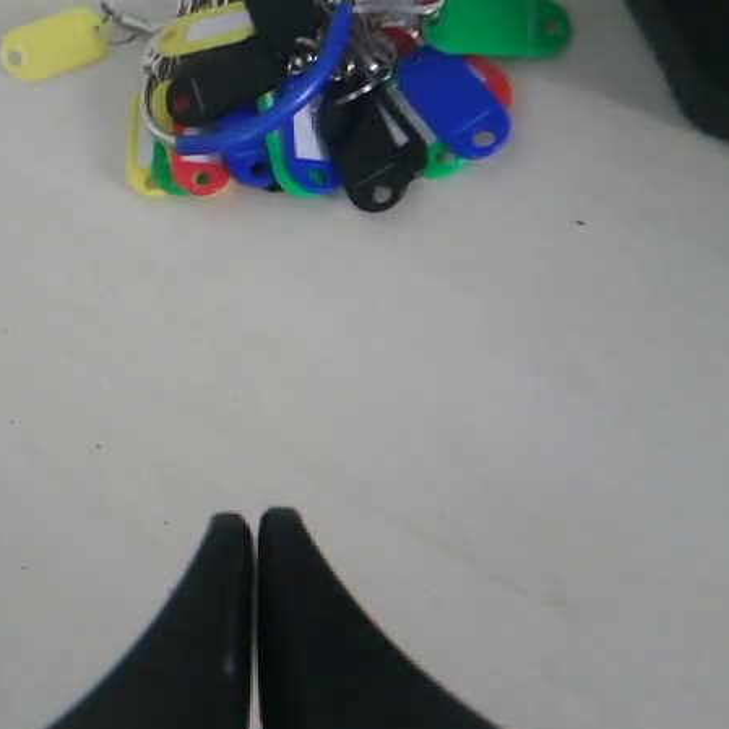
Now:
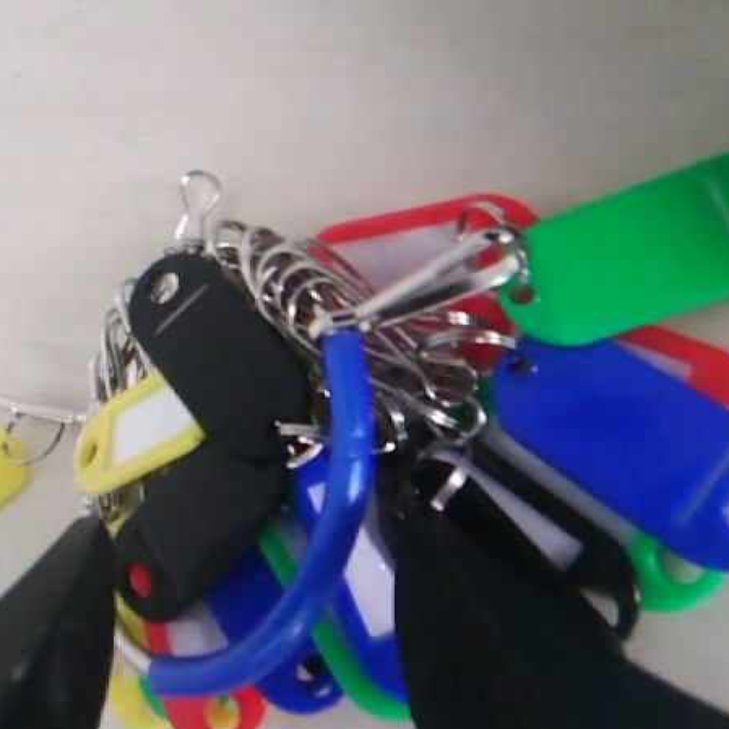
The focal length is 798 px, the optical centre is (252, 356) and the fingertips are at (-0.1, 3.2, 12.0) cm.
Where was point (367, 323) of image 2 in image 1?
[356, 8]
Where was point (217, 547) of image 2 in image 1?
[235, 93]
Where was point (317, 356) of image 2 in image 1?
[329, 15]
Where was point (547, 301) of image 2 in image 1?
[442, 29]
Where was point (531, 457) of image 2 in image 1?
[403, 103]
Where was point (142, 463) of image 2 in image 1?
[206, 43]
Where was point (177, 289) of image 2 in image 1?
out of view
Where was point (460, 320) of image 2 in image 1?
[401, 23]
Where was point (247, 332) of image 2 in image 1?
out of view
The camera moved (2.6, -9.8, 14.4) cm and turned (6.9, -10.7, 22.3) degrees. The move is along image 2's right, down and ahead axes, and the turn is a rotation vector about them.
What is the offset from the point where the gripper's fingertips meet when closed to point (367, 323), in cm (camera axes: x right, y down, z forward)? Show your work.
Same point in image 1: (356, 8)
Lens distortion: small
With the camera's turn undone = (356, 8) rotated by (-6.9, 10.7, -22.3) degrees = (379, 67)
Disparity in y = 67 - 323 = -256 px
Pixels from centre = 67 - 356 = -289 px
Depth = (focal length * move down - pixels from centre * move ahead) / disparity = (798 * (-9.8) - (-289) * 14.4) / (-256) = (-7820.4 - (-4161.6)) / (-256) = -3658.8 / (-256) = 14.3 cm
Right of the camera = (x - centre x) * depth / focal length = (367 - 252) * 14.3 / 798 = 2.1 cm
Down from the camera = (y - centre y) * depth / focal length = (323 - 356) * 14.3 / 798 = -0.6 cm
From the fingertips = (right, down, depth) - fingertips = (2.1, -0.6, 14.3) - (-0.1, 3.2, 12.0) = (2.2, -3.8, 2.3) cm
Between the fingers? no
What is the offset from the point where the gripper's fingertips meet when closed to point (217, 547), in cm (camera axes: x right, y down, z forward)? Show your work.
Same point in image 1: (235, 93)
Lens distortion: small
With the camera's turn undone = (235, 93) rotated by (-6.9, 10.7, -22.3) degrees = (302, 190)
Disparity in y = 190 - 547 = -357 px
Pixels from centre = 190 - 356 = -166 px
Depth = (focal length * move down - pixels from centre * move ahead) / disparity = (798 * (-9.8) - (-166) * 14.4) / (-357) = (-7820.4 - (-2390.4)) / (-357) = -5430 / (-357) = 15.2 cm
Right of the camera = (x - centre x) * depth / focal length = (217 - 252) * 15.2 / 798 = -0.7 cm
Down from the camera = (y - centre y) * depth / focal length = (547 - 356) * 15.2 / 798 = 3.6 cm
From the fingertips = (right, down, depth) - fingertips = (-0.7, 3.6, 15.2) - (-0.1, 3.2, 12.0) = (-0.6, 0.4, 3.2) cm
Between the fingers? no
